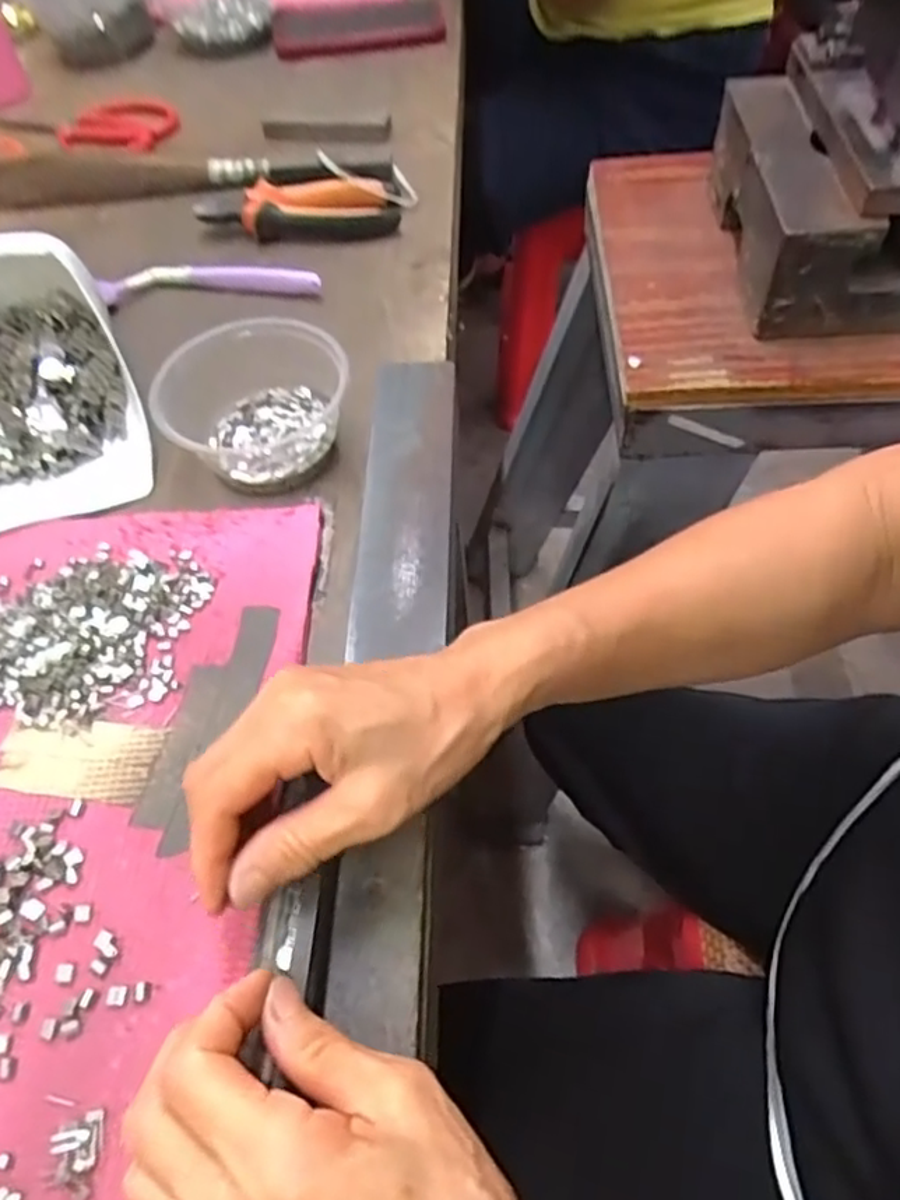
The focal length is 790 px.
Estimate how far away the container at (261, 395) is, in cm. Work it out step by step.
Edge pixels: (148, 395), (344, 395)
True size ≈ 11.3 cm
Apparent size = 344 - 148 = 196 px
Depth = focal length * true size / apparent size = 790 * 11.3 / 196 = 45.5 cm
